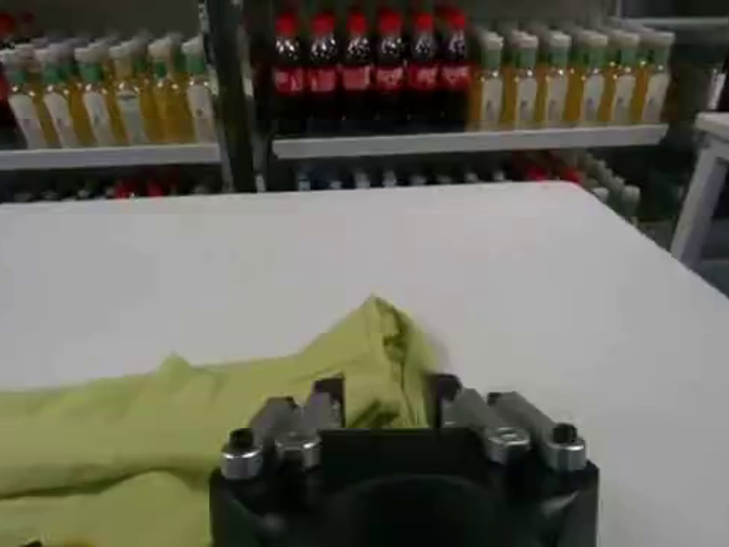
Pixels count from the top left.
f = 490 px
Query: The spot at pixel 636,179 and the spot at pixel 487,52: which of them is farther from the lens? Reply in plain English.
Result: It's the spot at pixel 636,179.
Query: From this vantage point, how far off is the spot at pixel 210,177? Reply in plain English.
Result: Estimated at 50.7 inches.
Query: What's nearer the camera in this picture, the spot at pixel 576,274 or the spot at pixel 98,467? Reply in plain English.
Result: Closer: the spot at pixel 98,467
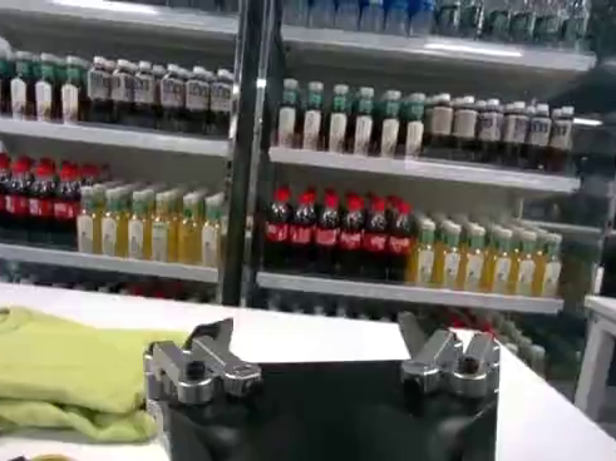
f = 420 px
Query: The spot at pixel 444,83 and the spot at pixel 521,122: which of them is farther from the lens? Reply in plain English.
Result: It's the spot at pixel 444,83.
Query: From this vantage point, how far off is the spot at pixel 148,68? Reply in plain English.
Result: Estimated at 47.6 inches.
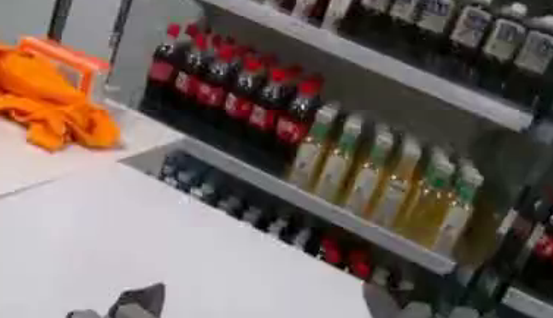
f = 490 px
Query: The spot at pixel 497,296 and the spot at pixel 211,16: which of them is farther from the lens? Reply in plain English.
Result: It's the spot at pixel 211,16.
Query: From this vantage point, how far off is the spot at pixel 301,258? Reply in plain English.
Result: Estimated at 25.0 inches.
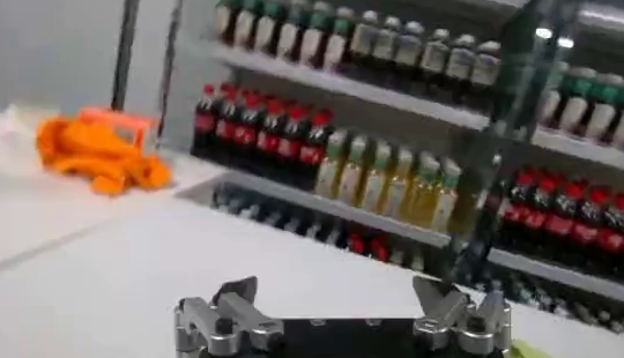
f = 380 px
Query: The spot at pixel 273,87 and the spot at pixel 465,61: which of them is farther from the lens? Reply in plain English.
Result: It's the spot at pixel 273,87.
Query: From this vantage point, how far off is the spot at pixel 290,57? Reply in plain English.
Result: Estimated at 47.1 inches.
